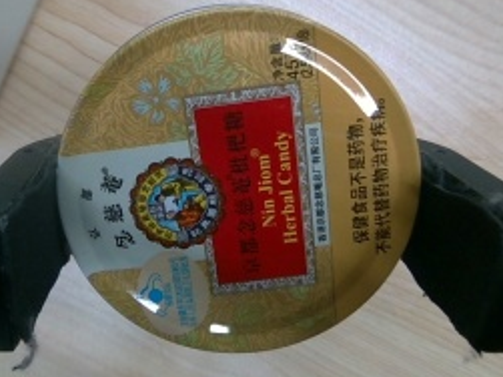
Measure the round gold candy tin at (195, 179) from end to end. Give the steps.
True size ≈ 6.6 cm
Endpoints: (59, 179), (419, 179)
Apparent size = 419 − 59 = 360 px
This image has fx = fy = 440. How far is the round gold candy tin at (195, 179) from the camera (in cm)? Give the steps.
Depth = focal length × true size ÷ apparent size = 440 × 6.6 ÷ 360 = 8.1 cm
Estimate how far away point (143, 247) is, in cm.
8.2
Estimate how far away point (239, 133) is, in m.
0.076
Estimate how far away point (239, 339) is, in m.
0.085
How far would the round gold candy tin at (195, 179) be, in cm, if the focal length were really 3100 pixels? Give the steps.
Depth = focal length × true size ÷ apparent size = 3100 × 6.6 ÷ 360 = 56.8 cm
